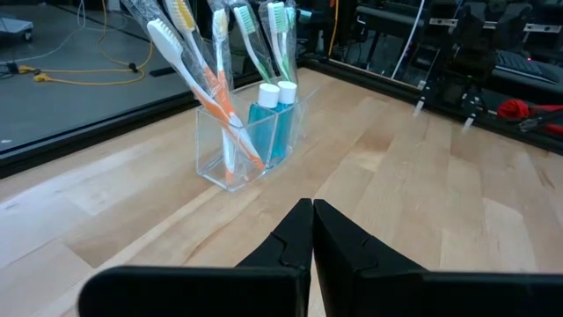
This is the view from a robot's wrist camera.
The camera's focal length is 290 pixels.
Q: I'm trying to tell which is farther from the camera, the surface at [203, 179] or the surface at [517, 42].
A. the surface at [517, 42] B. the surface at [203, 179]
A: A
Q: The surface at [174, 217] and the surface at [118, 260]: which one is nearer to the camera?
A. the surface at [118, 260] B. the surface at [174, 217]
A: A
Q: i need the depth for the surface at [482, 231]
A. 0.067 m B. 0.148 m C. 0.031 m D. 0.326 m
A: D
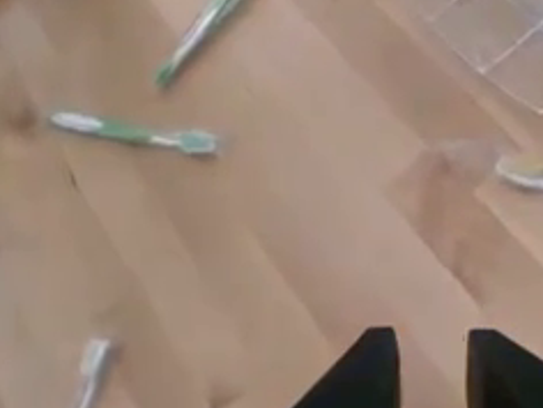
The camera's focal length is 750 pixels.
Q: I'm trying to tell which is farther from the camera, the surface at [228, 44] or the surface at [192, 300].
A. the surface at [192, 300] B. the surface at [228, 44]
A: B
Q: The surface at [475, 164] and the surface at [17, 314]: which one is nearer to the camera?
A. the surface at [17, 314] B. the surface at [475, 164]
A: B
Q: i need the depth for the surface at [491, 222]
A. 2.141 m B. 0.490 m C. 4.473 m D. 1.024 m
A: B
